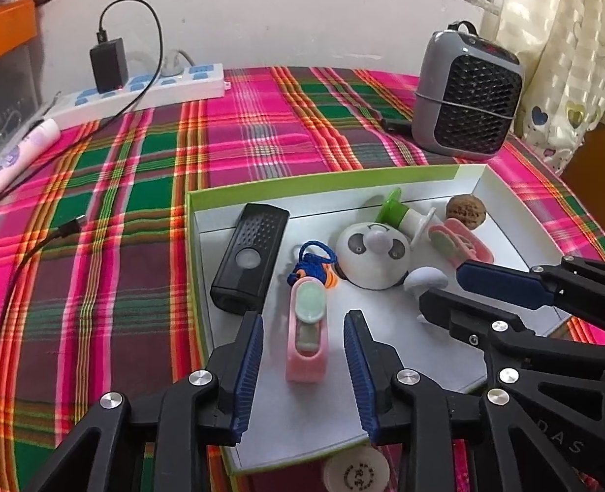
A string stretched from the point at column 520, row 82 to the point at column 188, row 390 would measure 35 centimeters.
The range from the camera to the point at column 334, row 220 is 21 centimeters.
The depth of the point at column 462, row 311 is 12 centimeters.
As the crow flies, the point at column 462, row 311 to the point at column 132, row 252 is 19 centimeters.
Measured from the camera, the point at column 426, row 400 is 7 centimeters away.
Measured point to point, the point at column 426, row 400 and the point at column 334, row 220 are 15 centimeters apart.
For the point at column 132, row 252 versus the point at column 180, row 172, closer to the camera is the point at column 132, row 252.
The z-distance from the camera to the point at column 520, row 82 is 21 centimeters.
